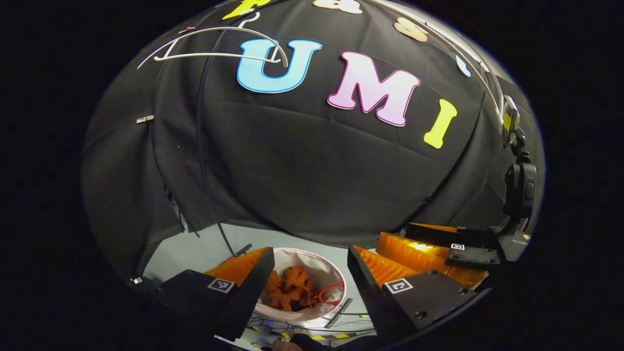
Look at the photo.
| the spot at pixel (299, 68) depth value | 17 in. |
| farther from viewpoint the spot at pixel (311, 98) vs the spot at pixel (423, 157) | The spot at pixel (423, 157). |
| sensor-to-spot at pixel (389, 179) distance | 27 in. |
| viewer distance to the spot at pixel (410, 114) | 20 in. |
